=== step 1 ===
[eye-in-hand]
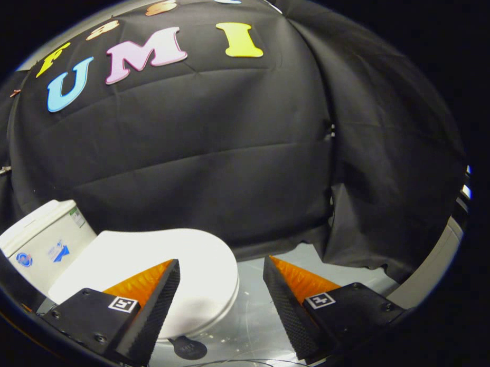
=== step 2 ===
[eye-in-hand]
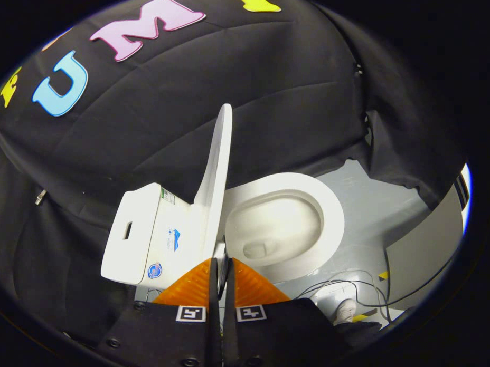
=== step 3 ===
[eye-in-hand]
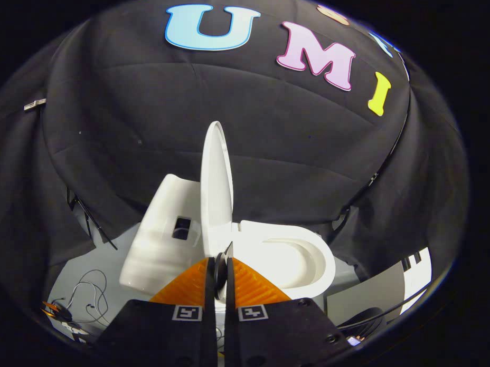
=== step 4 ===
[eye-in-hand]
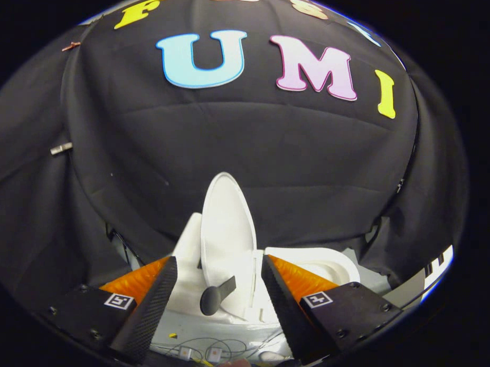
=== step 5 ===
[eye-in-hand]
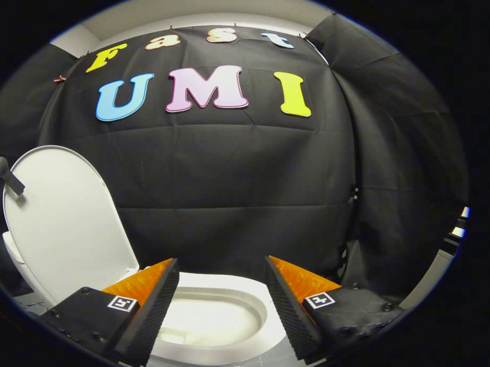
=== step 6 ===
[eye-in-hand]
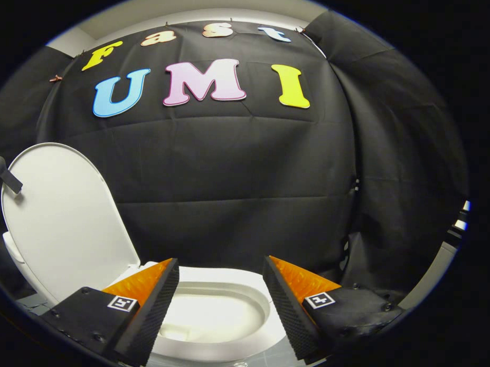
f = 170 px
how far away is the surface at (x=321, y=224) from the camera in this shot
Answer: 77.0 cm
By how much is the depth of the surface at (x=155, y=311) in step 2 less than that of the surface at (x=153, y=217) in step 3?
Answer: 30.3 cm
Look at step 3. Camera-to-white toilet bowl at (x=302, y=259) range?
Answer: 67.4 cm
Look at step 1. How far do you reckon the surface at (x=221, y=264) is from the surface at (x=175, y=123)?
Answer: 55.7 cm
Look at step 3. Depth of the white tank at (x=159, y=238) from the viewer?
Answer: 31.5 cm
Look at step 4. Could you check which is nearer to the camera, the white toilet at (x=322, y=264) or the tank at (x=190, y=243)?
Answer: the tank
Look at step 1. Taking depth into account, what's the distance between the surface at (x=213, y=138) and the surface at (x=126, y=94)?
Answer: 42.1 cm
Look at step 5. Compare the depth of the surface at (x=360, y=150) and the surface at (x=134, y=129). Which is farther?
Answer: the surface at (x=360, y=150)
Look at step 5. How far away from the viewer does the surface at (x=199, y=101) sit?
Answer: 65.0 cm
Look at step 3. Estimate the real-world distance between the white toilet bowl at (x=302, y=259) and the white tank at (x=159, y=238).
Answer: 62.1 cm
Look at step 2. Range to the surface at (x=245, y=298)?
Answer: 7.7 cm
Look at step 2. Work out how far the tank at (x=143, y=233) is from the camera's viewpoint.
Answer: 38.3 cm
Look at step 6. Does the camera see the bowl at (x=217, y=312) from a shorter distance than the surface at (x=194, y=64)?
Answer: yes
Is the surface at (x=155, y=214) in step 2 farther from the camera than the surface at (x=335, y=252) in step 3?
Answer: no
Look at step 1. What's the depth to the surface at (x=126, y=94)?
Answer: 47.2 cm
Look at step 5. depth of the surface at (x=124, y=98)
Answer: 57.5 cm
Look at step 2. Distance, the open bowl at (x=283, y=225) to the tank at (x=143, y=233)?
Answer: 45.6 cm
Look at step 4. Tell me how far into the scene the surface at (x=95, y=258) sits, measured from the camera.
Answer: 63.3 cm
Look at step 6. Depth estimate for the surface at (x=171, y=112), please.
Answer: 61.4 cm
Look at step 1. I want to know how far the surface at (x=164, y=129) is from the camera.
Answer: 56.4 cm
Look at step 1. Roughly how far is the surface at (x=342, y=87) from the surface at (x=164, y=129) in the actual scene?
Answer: 76.2 cm
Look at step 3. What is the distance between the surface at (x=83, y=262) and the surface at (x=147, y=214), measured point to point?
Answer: 86.0 cm
